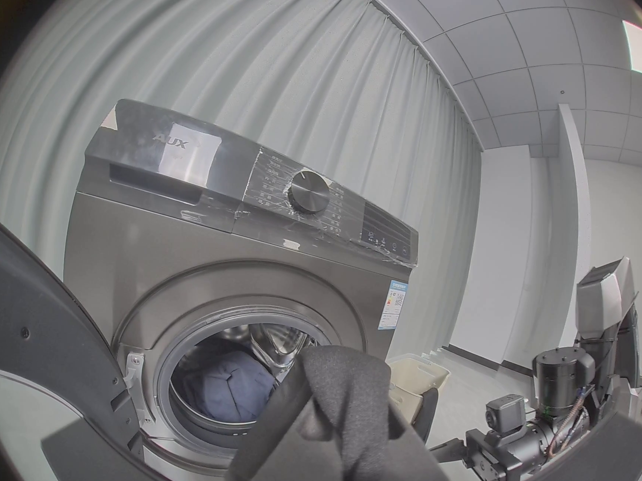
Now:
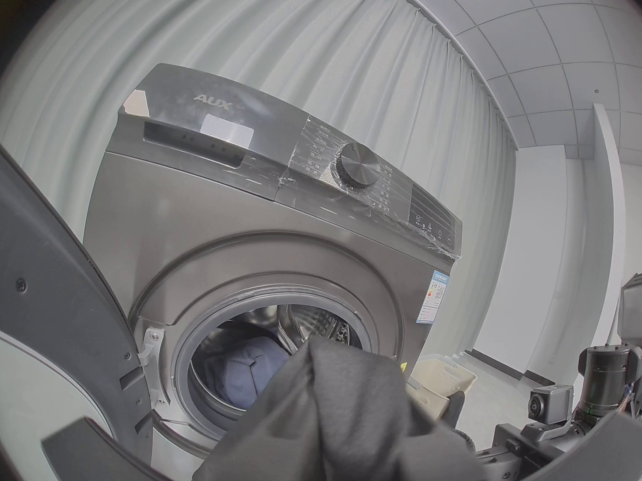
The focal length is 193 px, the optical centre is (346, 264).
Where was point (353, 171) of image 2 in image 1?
[303, 199]
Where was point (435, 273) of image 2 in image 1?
[393, 282]
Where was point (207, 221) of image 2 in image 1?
[173, 255]
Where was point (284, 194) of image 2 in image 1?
[241, 226]
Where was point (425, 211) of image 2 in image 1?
[378, 227]
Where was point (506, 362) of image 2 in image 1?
[482, 354]
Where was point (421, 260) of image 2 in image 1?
[378, 272]
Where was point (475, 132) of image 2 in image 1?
[440, 136]
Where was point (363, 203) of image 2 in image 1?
[314, 227]
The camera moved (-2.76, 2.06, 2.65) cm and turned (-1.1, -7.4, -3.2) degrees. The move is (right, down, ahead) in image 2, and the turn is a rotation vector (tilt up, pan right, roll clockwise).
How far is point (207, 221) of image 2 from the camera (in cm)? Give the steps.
Match in image 1: (173, 255)
Lens distortion: too large to triangulate
Estimated depth ≈ 17.0 cm
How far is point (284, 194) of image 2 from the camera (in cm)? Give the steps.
Match in image 1: (241, 226)
Lens distortion: too large to triangulate
Estimated depth ≈ 20.0 cm
